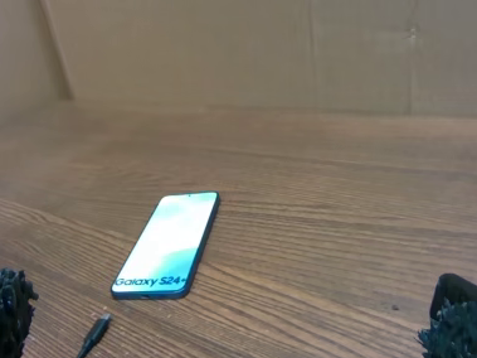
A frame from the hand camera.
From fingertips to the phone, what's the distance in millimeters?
309 millimetres

